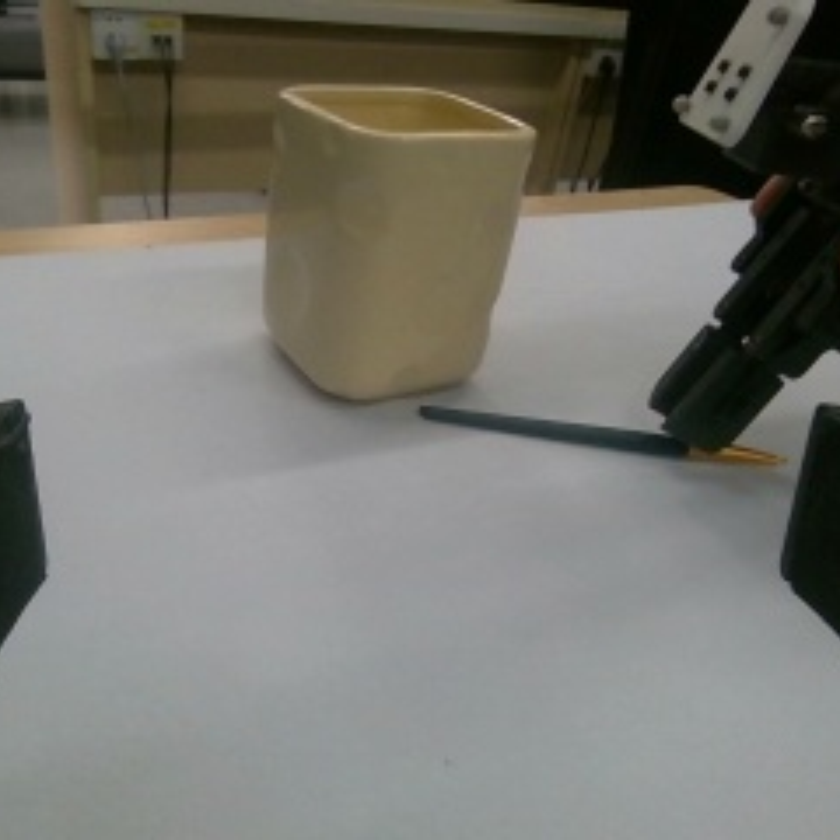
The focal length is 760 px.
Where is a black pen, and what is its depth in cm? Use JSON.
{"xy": [656, 446], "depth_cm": 31.1}
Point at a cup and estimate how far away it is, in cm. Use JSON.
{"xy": [400, 162], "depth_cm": 26.0}
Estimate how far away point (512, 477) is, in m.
0.290
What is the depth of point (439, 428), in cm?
31.2
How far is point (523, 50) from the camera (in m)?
1.832
